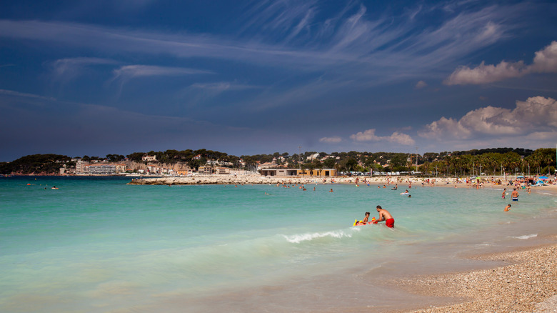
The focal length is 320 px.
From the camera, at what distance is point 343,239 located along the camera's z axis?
38.8 ft

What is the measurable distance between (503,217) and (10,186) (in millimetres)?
80319

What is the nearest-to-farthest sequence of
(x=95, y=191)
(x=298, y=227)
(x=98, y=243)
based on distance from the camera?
(x=98, y=243)
(x=298, y=227)
(x=95, y=191)

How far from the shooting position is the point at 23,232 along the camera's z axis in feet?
46.1

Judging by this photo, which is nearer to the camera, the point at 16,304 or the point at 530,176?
the point at 16,304

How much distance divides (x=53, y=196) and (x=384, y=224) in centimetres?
4157

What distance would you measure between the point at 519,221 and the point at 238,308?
16.5 metres

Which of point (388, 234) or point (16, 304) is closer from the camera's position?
point (16, 304)

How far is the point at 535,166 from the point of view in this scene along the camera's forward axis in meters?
77.4

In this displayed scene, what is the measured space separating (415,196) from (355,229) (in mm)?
27109

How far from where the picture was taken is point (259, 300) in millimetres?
6016

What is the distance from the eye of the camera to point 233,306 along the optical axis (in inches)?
224

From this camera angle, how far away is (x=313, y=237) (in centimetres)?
1192

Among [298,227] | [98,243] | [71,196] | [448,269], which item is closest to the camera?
[448,269]

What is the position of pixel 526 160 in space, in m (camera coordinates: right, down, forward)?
(60.81, 0.96, 79.56)

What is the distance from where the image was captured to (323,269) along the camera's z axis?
818cm

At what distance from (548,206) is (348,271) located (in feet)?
75.8

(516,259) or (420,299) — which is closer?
(420,299)

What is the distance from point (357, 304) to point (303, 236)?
6.50 m

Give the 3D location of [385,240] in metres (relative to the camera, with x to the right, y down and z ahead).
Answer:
(3.93, 3.06, 11.86)

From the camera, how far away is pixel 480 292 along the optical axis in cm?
568

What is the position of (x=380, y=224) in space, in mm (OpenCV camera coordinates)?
(4480, 2951, 14195)

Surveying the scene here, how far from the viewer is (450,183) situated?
211 feet
